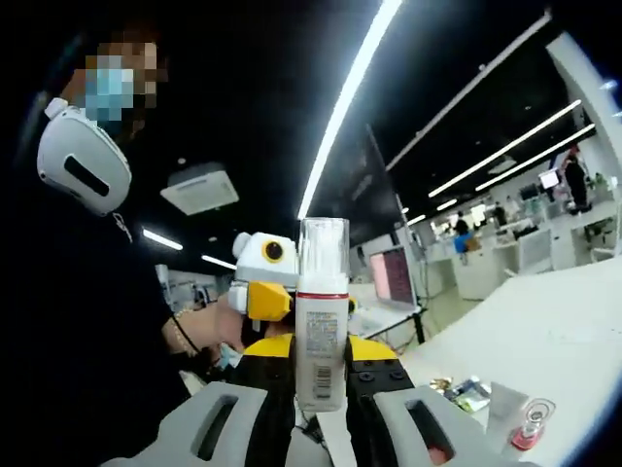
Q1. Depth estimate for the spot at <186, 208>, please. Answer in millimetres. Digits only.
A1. 2696

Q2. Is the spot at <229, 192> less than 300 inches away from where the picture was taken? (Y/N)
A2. Y

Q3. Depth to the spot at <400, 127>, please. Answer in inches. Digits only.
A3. 107

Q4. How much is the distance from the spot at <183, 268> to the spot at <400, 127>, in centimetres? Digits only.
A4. 629

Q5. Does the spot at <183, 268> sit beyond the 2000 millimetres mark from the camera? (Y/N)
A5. Y

